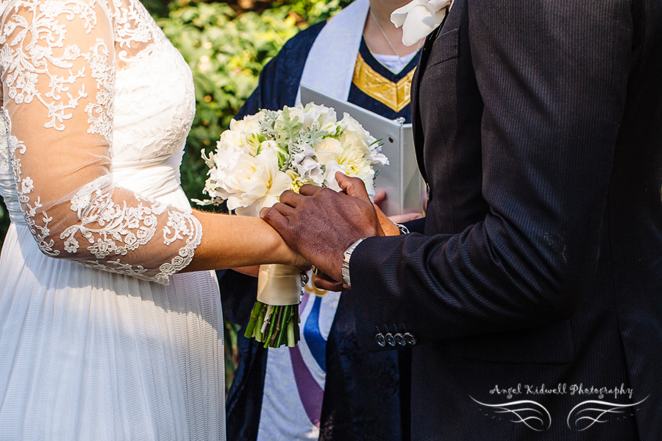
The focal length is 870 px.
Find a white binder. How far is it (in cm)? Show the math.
Pixel: (393, 148)
Edge pixels: (302, 85), (424, 205)
Apparent size = sqrt((424 - 302)**2 + (205 - 85)**2) = 171 px
True size ~ 27.6 cm
Depth = focal length * true size / apparent size = 870 * 27.6 / 171 = 140.4 cm
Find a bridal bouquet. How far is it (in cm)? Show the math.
Pixel: (282, 169)
Edge pixels: (257, 339), (301, 105)
Apparent size = sqrt((301 - 257)**2 + (339 - 105)**2) = 238 px
True size ~ 33.4 cm
Depth = focal length * true size / apparent size = 870 * 33.4 / 238 = 122.1 cm
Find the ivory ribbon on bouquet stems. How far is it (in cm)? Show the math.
Pixel: (279, 285)
Edge pixels: (257, 280), (300, 289)
Apparent size = sqrt((300 - 257)**2 + (289 - 280)**2) = 44 px
True size ~ 6.3 cm
Depth = focal length * true size / apparent size = 870 * 6.3 / 44 = 124.6 cm
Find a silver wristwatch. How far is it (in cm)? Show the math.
Pixel: (347, 261)
Edge pixels: (345, 283), (356, 241)
Apparent size = sqrt((356 - 345)**2 + (283 - 241)**2) = 43 px
True size ~ 5.1 cm
Depth = focal length * true size / apparent size = 870 * 5.1 / 43 = 103.2 cm
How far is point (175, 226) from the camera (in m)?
1.047
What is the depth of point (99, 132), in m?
1.012
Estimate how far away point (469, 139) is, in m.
0.956
